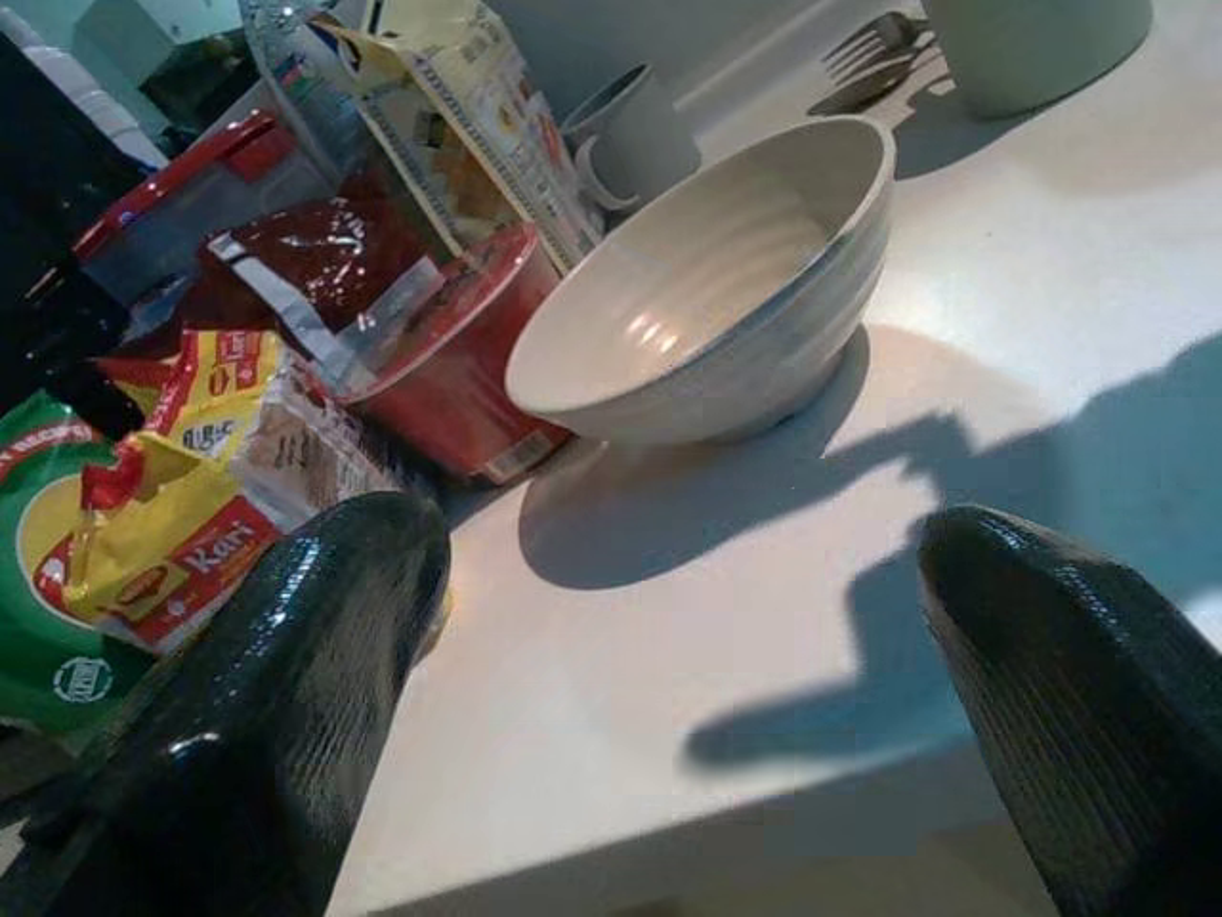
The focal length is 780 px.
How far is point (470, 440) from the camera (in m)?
0.380
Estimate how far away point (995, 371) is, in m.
0.247
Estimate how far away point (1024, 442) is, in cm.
22.0
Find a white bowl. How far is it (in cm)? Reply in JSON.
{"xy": [778, 224], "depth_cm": 33.6}
